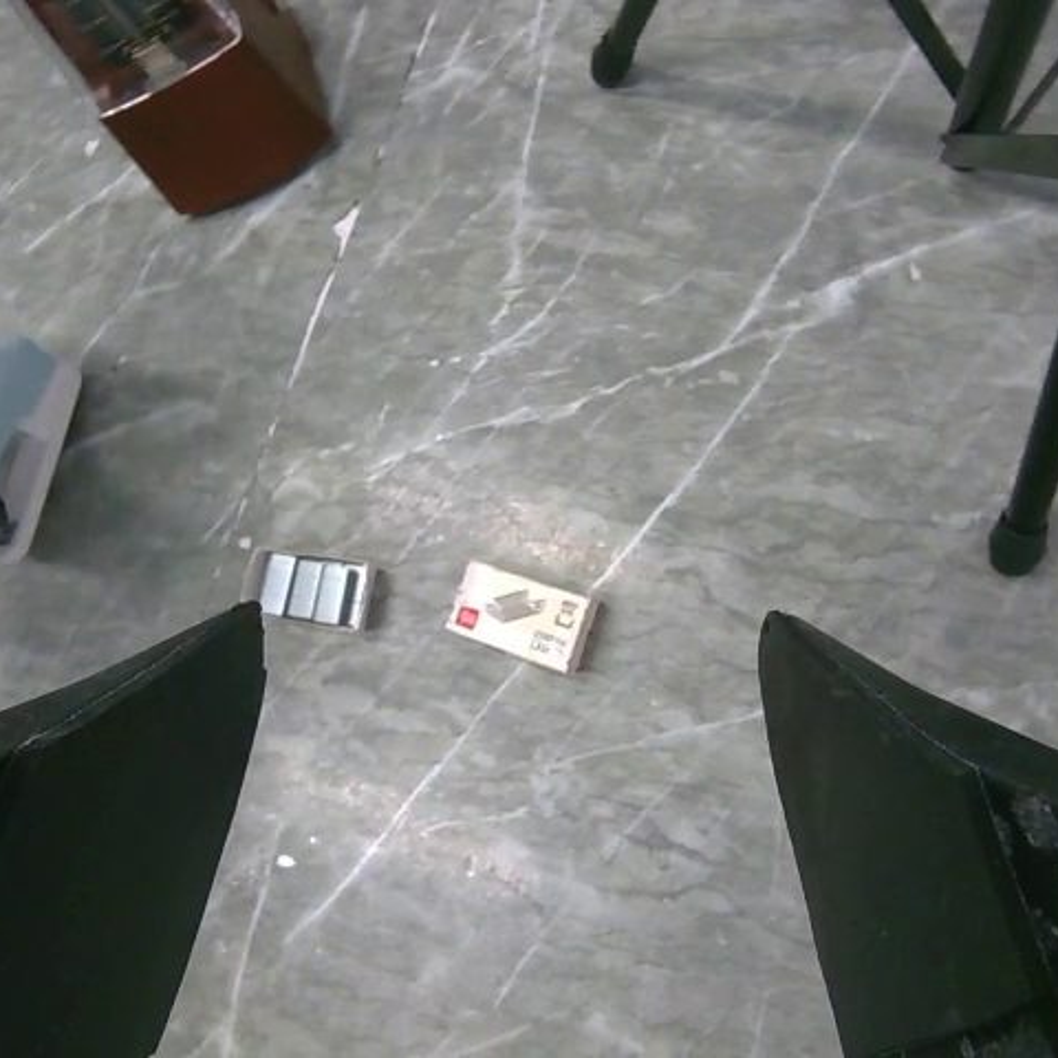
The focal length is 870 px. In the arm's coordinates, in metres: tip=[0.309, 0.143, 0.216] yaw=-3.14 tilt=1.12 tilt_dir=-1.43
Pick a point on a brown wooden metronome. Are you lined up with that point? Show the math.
Brown wooden metronome: at (206, 89)
Where the gripper would land if lowered vertically: (673, 686)
Error right in the picture ≈ -0.192 m
Error up in the picture ≈ 0.260 m
Picture right, in the arm's axes = (cos(yaw), sin(yaw)) = (cos(-3.14), sin(-3.14)) = (-1.000, -0.002)
Picture up, in the arm's axes = (-sin(yaw), cos(yaw)) = (0.002, -1.000)
Move = error right * picture right + error up * picture up = -0.192 * (-1.000, -0.002) + 0.260 * (0.002, -1.000) = (0.193, -0.260) m
Goal = tip + move = (0.309, 0.143) + (0.193, -0.260) = (0.502, -0.117) m
Length of the move = sqrt(0.193^2 + (-0.260)^2) = 0.324 m
Lined up (within 0.02 m)? 0.324 >= 0.02, so no
